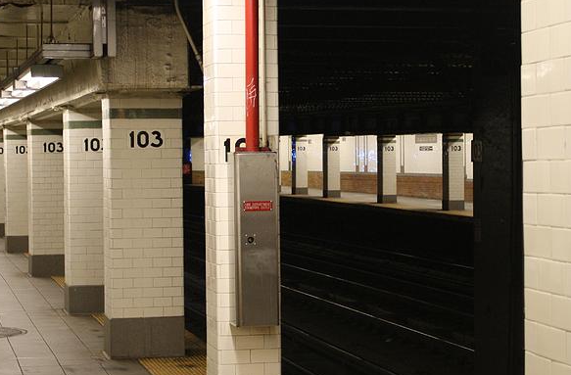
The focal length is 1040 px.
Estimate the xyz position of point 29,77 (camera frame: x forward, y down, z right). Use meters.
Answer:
(12.67, -1.34, -3.13)

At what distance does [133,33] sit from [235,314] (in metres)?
4.36

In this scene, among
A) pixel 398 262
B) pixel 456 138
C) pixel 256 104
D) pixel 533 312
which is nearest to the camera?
pixel 533 312

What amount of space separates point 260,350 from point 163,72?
4.24m

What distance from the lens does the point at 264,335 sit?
25.0ft

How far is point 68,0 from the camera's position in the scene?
1115cm

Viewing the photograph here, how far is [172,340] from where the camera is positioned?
1133cm

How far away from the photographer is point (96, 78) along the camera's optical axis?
11.1 m

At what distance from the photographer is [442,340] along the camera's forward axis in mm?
14417

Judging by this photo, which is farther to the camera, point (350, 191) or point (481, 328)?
point (350, 191)

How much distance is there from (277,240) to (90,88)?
4.88 m

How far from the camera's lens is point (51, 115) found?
1632cm

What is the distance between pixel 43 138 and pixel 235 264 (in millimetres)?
11408

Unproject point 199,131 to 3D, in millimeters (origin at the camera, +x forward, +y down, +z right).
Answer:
(40008, -2159, -3333)

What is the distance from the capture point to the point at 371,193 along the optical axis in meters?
47.9

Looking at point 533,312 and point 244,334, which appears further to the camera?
point 244,334

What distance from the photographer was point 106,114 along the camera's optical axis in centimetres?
1120

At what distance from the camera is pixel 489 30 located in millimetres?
11178

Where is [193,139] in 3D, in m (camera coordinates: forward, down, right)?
(50.17, -2.33, -4.46)

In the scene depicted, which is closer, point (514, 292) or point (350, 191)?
point (514, 292)

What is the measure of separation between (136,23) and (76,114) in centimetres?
325

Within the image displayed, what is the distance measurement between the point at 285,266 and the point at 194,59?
47.4 ft

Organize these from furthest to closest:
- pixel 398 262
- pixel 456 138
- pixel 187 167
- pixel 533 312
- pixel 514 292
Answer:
pixel 187 167, pixel 456 138, pixel 398 262, pixel 514 292, pixel 533 312
